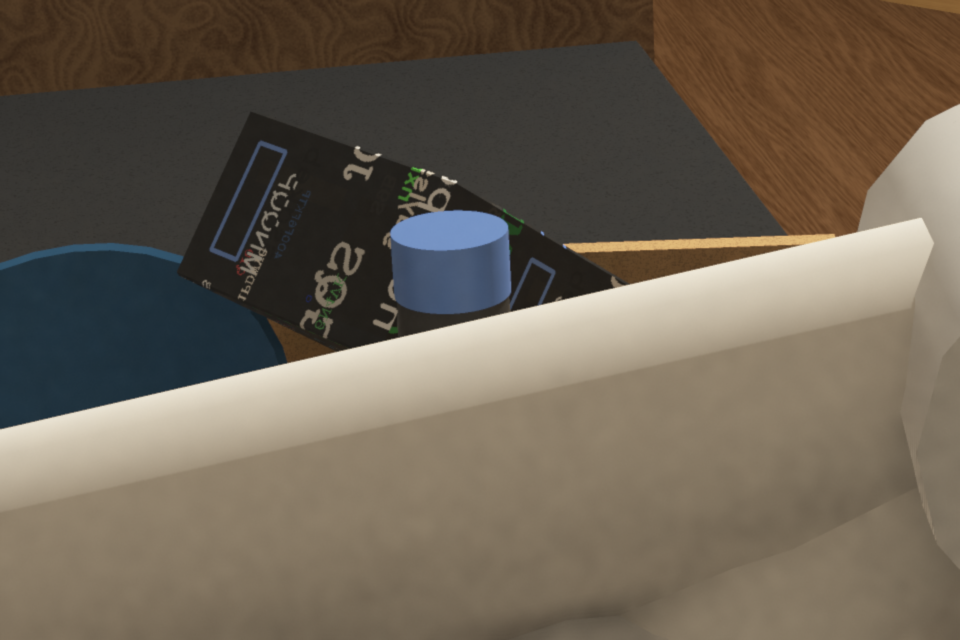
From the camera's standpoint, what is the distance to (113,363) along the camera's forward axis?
0.885 metres

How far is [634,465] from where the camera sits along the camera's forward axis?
0.507m

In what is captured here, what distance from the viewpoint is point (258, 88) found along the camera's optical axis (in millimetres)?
1617

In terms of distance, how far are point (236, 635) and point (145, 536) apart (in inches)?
1.08

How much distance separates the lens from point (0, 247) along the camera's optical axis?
4.468 ft

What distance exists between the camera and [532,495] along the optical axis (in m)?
0.511

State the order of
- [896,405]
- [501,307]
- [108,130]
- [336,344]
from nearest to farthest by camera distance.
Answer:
[896,405] → [501,307] → [336,344] → [108,130]

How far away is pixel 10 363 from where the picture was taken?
88.3cm

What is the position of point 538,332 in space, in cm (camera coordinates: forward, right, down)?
(52.4, 1.2, 0.3)

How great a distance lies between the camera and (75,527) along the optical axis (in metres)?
0.528

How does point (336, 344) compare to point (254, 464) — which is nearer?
point (254, 464)

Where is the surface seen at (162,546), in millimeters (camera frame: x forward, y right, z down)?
(523, -64, 46)

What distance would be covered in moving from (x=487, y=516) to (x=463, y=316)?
0.145 meters

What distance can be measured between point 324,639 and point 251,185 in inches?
11.98

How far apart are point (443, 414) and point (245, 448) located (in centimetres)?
4.2

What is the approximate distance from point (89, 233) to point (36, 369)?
498 millimetres

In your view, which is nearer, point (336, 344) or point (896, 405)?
point (896, 405)

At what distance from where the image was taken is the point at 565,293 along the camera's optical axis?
809 millimetres

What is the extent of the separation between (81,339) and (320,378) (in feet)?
1.199

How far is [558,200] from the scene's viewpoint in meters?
1.388

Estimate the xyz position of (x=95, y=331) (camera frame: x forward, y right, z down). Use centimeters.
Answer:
(88.3, -13.1, 0.4)

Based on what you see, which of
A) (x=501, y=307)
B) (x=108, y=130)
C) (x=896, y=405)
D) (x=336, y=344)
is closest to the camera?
(x=896, y=405)

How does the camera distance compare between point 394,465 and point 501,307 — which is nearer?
point 394,465
